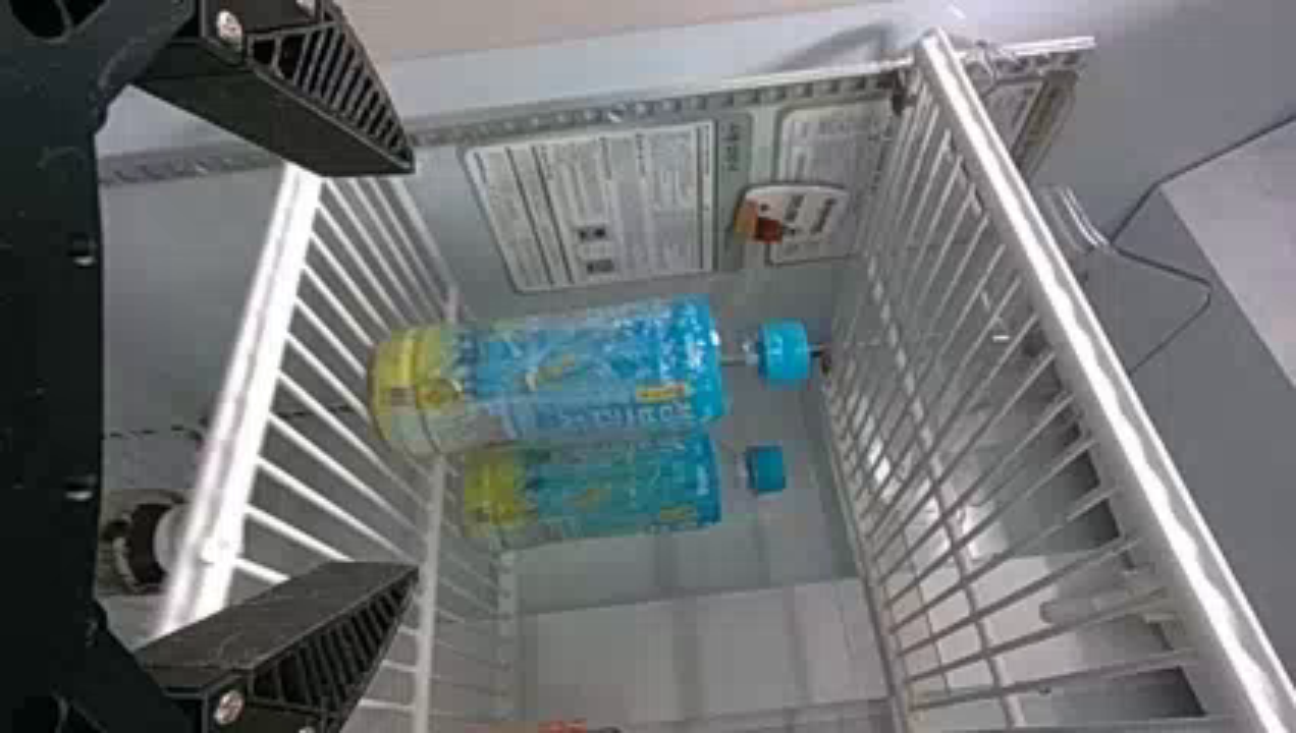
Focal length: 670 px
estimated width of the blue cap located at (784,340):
2.4 centimetres.
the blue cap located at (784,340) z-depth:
32.0 centimetres.
